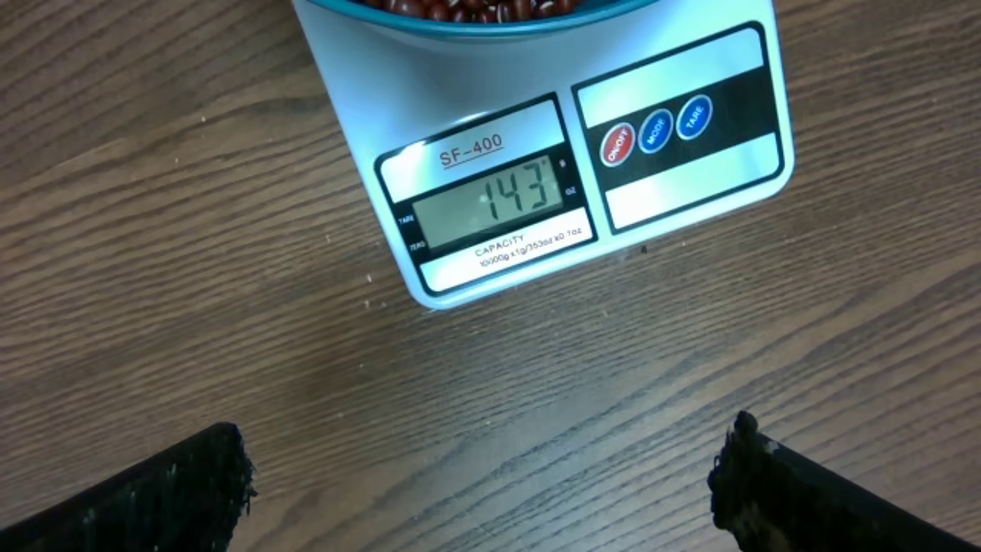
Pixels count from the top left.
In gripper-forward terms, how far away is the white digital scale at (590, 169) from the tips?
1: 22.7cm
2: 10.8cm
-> 2
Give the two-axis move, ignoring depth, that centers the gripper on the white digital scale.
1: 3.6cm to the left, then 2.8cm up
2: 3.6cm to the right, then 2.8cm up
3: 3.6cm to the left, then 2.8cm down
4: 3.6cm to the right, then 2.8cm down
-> 2
